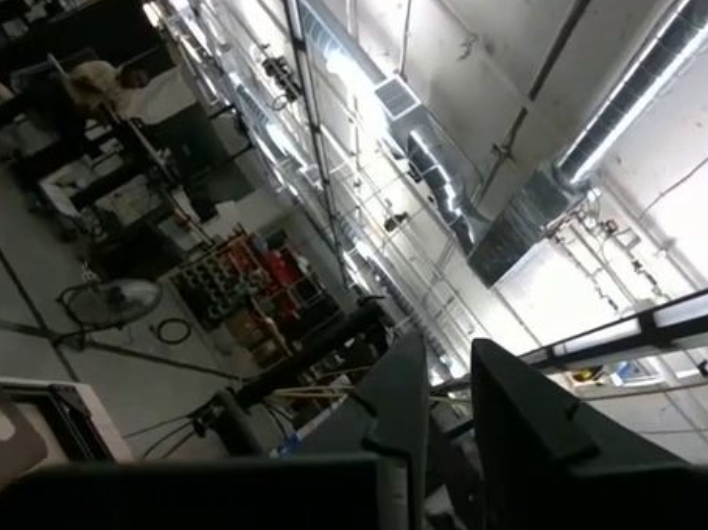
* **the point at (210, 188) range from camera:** 15.5 ft.
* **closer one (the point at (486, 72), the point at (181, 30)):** The point at (486, 72).
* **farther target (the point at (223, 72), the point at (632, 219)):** The point at (223, 72).
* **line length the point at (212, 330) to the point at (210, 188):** 4.3 ft.
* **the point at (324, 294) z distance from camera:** 16.6 ft.
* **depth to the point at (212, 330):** 15.9 ft.
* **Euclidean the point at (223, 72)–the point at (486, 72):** 10.3 ft.
